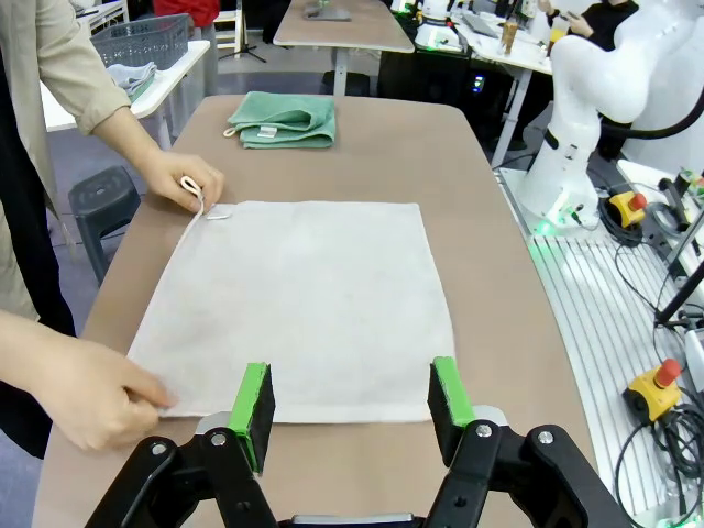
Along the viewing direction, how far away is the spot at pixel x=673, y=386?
482 millimetres
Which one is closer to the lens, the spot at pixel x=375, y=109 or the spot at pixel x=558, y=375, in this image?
The spot at pixel x=558, y=375
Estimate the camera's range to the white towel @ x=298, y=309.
460 millimetres
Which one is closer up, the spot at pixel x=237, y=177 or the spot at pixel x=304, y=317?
The spot at pixel x=304, y=317
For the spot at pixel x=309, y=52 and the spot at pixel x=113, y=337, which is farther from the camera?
The spot at pixel x=309, y=52
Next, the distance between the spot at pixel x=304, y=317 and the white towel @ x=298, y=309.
13 millimetres
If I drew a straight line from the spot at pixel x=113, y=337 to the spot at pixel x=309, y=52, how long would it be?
4007 millimetres
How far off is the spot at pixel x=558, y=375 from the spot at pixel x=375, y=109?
651 millimetres
